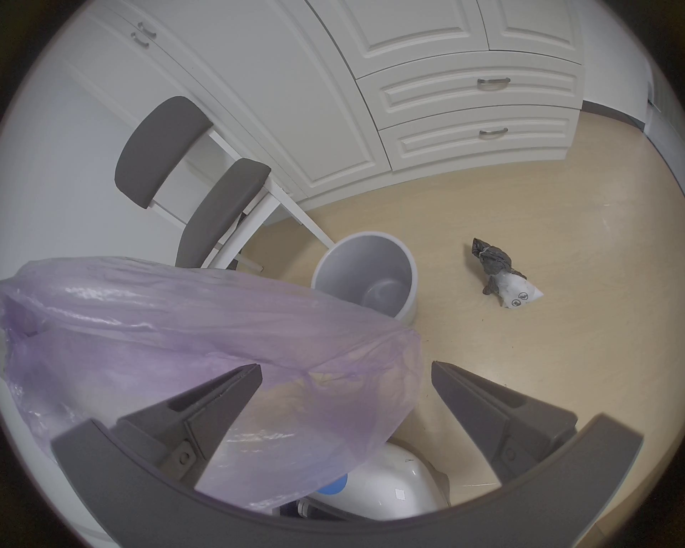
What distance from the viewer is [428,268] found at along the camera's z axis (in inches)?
21.36

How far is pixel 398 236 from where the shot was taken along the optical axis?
63.6 cm

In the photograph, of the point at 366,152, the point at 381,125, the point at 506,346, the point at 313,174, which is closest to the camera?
the point at 506,346

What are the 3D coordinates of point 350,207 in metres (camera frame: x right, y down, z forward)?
(0.038, -0.300, 0.807)

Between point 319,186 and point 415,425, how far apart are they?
3.030 feet

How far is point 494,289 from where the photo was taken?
403mm

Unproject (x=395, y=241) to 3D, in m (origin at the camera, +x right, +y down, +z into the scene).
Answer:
(0.105, -0.064, 0.359)

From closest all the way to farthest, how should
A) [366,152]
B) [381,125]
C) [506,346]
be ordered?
[506,346], [381,125], [366,152]

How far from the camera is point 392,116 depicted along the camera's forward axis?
1.506 feet

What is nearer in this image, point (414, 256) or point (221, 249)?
point (221, 249)

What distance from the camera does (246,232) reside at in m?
0.41

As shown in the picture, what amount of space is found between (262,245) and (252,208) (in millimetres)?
666

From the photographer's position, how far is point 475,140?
0.47m

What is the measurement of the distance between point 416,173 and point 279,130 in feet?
1.81

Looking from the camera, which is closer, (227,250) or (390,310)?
(227,250)

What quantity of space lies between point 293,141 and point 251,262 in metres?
0.59

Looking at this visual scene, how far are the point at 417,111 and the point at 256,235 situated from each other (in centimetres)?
105.1

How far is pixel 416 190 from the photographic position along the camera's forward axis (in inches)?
26.67

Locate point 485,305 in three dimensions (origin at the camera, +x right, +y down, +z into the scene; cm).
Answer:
(39.1, 8.5, 42.6)

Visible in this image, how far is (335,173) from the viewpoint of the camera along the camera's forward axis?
708 millimetres

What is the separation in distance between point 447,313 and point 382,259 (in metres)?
0.24

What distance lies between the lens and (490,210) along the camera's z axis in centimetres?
50.5

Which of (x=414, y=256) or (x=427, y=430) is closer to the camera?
(x=427, y=430)
